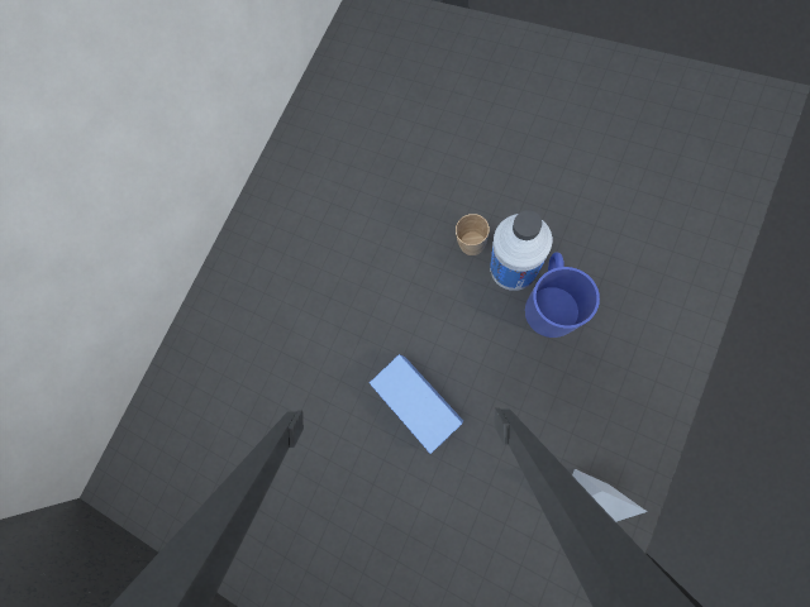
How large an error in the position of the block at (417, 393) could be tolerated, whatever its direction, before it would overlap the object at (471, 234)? 17.7 centimeters
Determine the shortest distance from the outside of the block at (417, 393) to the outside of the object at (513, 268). 17.3 centimeters
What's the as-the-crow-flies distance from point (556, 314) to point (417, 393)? 22.7 centimeters
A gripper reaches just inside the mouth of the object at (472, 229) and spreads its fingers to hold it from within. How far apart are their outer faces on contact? 4.4 centimeters
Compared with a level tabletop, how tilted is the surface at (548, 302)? 0 deg
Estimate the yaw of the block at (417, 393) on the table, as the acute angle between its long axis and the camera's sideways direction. 47 deg
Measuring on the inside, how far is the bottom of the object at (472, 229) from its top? 5.5 centimeters
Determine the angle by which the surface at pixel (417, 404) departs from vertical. 90 deg
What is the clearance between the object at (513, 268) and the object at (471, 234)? 1.5 centimeters
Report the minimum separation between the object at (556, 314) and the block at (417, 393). 16.1 centimeters
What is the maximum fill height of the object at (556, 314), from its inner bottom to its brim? 9.1 centimeters
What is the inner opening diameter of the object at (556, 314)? 7.0 centimeters
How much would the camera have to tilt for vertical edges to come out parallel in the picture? 75 deg
